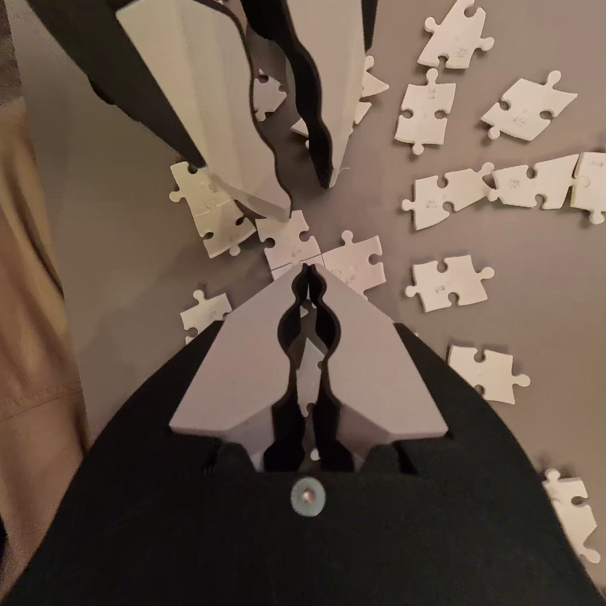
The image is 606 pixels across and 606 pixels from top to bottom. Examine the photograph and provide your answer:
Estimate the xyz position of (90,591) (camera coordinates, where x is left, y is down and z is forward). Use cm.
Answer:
(2.9, 3.9, 4.1)

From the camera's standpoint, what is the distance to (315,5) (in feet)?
0.28

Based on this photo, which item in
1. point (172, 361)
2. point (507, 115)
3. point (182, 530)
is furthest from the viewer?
point (507, 115)

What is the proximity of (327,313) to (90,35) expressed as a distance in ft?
0.30

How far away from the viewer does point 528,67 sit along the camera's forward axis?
0.14 m

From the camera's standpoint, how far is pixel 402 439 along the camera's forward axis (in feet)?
0.21

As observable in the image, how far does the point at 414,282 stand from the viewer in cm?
14.9

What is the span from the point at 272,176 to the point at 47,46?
0.19 m

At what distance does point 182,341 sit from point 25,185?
0.524ft

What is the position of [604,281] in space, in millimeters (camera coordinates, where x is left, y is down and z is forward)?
(-145, -10, 137)

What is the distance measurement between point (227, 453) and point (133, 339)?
136 mm

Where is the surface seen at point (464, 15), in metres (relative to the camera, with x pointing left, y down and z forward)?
(-0.082, -0.145, 0.143)

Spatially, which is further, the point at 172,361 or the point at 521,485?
the point at 172,361

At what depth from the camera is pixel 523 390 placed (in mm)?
142

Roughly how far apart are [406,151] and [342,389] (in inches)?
5.25

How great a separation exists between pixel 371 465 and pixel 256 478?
22 mm

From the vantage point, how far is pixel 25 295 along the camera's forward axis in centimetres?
19.6

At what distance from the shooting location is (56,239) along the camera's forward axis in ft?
0.57

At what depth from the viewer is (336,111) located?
0.369 ft

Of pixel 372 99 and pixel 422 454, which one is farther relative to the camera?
pixel 372 99

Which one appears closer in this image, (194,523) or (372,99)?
(194,523)

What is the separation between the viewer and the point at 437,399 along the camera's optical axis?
71 mm

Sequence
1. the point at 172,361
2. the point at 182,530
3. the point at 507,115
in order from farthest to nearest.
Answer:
the point at 507,115
the point at 172,361
the point at 182,530
